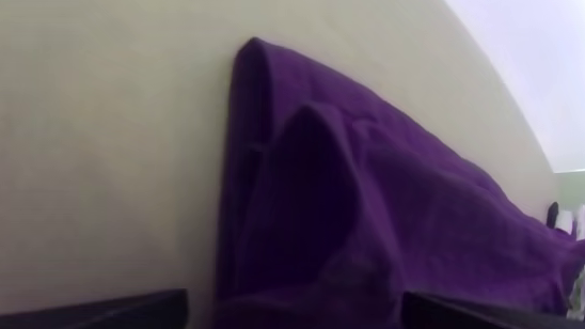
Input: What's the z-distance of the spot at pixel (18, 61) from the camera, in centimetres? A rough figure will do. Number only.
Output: 8
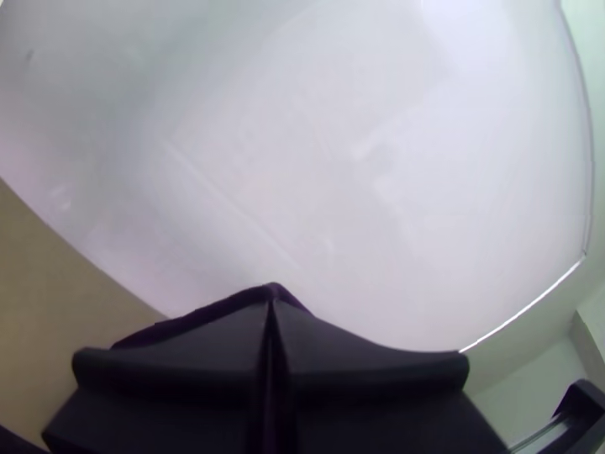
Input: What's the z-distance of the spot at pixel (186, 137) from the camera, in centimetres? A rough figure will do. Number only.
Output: 48
